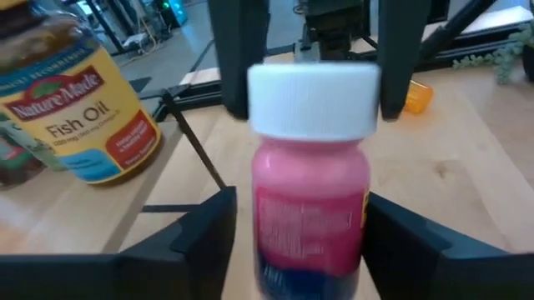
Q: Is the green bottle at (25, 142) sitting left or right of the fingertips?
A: left
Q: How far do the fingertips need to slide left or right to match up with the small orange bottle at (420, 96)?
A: right 200 millimetres
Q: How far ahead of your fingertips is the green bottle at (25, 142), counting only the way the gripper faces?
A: 112 millimetres
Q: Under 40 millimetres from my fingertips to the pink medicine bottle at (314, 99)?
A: no
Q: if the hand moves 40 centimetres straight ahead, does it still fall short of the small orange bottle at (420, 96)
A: no
